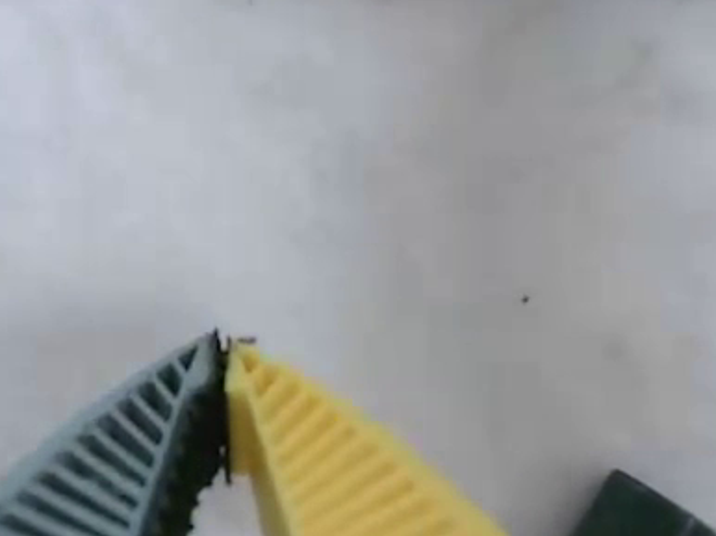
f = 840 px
the spot at <312, 488> vs the spot at <121, 195> closest: spot at <312, 488>
3D dist the spot at <21, 357> to the spot at <396, 39> (mm): 86
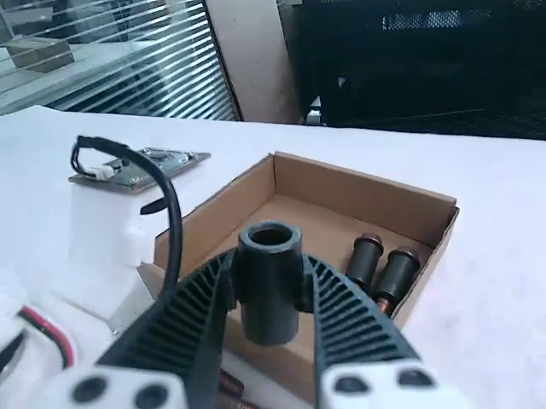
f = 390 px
the spot at <125, 293> vs the dark sleeve at <269, 289> closest: dark sleeve at <269, 289>
3D dist the spot at <415, 203> to the dark sleeve at <269, 289> (mm): 204
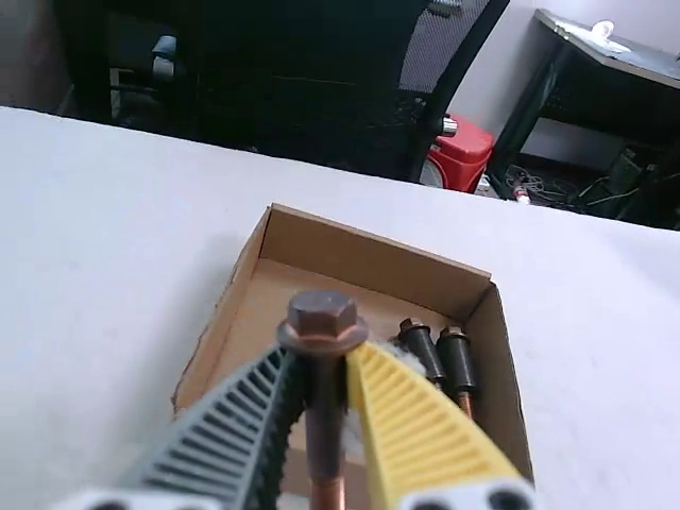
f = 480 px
the spot at <53, 492> vs the copper bolt at <321, 319> closest: copper bolt at <321, 319>
3D dist the copper bolt at <321, 319> to the spot at <582, 412> (mm): 306
